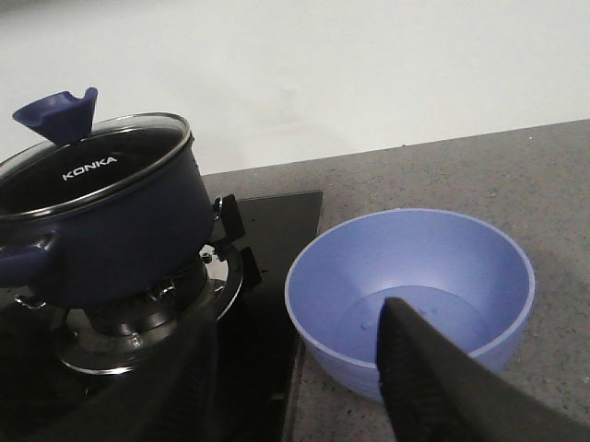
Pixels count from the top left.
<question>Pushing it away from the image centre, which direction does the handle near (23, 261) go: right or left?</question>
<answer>left</answer>
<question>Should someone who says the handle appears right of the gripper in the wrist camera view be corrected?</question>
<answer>yes</answer>
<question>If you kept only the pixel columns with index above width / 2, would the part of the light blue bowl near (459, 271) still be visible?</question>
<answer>yes</answer>
